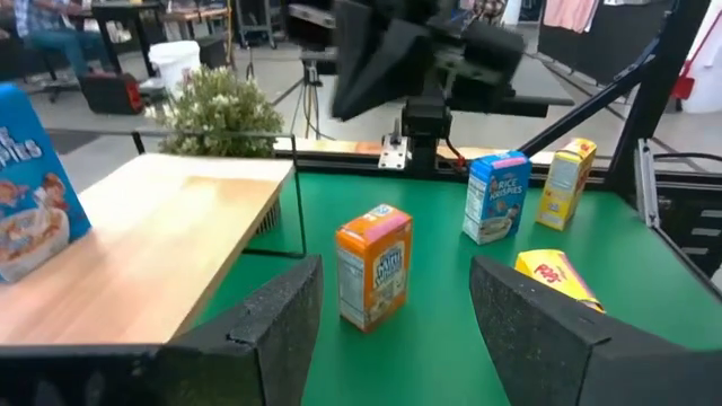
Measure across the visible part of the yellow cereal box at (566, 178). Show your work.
Physical size ≈ 13.7 cm
Endpoints: (549, 225), (581, 138)
Size in the image = sqrt((581 - 549)^2 + (225 - 138)^2) = 93 px
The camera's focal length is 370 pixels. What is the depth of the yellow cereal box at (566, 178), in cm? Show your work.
Distance = focal length * physical size / size in the image = 370 * 13.7 / 93 = 54.5 cm
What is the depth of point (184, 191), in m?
0.373
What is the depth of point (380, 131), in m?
3.240
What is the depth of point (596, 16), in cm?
430.2
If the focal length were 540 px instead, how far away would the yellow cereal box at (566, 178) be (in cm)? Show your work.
Distance = focal length * physical size / size in the image = 540 * 13.7 / 93 = 79.5 cm
